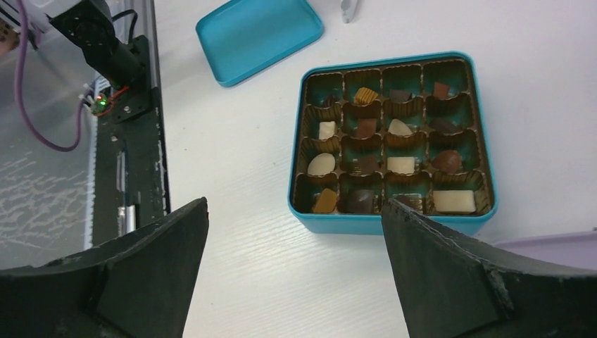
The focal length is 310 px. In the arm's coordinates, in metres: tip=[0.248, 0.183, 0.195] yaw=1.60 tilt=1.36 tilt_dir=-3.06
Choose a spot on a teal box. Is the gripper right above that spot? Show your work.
Teal box: pixel (411, 74)
Going straight down, the gripper lands at: (340, 265)
Error right in the picture ≈ 0.097 m
Error up in the picture ≈ 0.192 m
Picture right, in the arm's axes = (cos(yaw), sin(yaw)) = (cos(1.60), sin(1.60)) = (-0.029, 1.000)
Picture up, in the arm's axes = (-sin(yaw), cos(yaw)) = (-1.000, -0.029)
Move = error right × picture right + error up × picture up = 0.097 × (-0.029, 1.000) + 0.192 × (-1.000, -0.029) = (-0.195, 0.091) m
New position = tip + move = (0.248, 0.183) + (-0.195, 0.091) = (0.053, 0.274) m
Length of the move = √((-0.195)² + 0.091²) = 0.215 m
Lined up (within 0.02 m)? 0.215 ≥ 0.02, so no
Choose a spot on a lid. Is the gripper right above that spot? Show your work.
Lid: pixel (253, 31)
Going straight down, the gripper lands at: (340, 265)
Error right in the picture ≈ -0.119 m
Error up in the picture ≈ 0.382 m
Picture right, in the arm's axes = (cos(yaw), sin(yaw)) = (cos(1.60), sin(1.60)) = (-0.029, 1.000)
Picture up, in the arm's axes = (-sin(yaw), cos(yaw)) = (-1.000, -0.029)
Move = error right × picture right + error up × picture up = -0.119 × (-0.029, 1.000) + 0.382 × (-1.000, -0.029) = (-0.379, -0.130) m
New position = tip + move = (0.248, 0.183) + (-0.379, -0.130) = (-0.131, 0.053) m
Length of the move = √((-0.379)² + (-0.130)²) = 0.401 m
Lined up (within 0.02 m)? 0.401 ≥ 0.02, so no
